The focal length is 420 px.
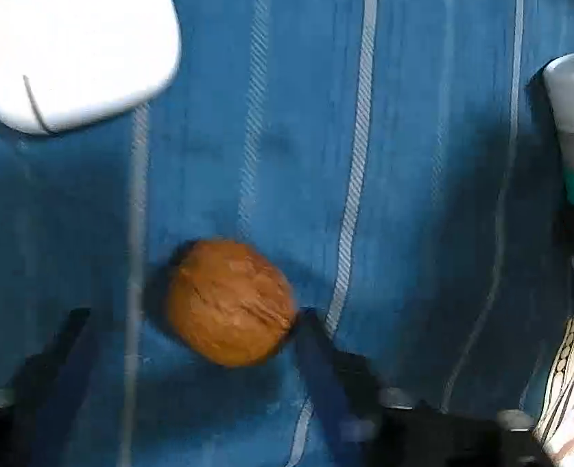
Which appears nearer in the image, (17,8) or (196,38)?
(17,8)

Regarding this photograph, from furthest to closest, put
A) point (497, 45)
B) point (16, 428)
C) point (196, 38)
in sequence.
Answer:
point (497, 45) → point (196, 38) → point (16, 428)

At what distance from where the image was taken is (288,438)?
145mm

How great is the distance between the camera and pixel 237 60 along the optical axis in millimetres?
104

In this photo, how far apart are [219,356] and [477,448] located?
7.1 cm

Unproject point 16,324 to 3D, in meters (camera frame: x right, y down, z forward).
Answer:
(-0.081, 0.030, 0.107)

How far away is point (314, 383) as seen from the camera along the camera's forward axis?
10.2 centimetres

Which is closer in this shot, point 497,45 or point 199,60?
point 199,60

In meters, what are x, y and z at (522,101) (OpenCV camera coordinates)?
(0.090, -0.045, 0.134)

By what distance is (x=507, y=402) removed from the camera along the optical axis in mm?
182

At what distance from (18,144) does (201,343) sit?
7.3 centimetres

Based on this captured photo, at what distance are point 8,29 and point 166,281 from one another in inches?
3.15

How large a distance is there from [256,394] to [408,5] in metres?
0.13

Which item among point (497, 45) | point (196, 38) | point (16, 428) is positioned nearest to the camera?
point (16, 428)

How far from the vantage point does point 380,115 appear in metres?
0.12

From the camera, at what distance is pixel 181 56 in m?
0.10

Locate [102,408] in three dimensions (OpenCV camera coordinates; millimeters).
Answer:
(-58, 60, 123)

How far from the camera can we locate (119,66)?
86 mm

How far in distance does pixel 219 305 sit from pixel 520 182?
11.9 cm

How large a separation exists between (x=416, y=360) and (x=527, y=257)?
62 mm

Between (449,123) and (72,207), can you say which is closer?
(72,207)

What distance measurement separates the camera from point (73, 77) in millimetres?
82

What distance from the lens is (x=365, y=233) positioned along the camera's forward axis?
0.13 meters
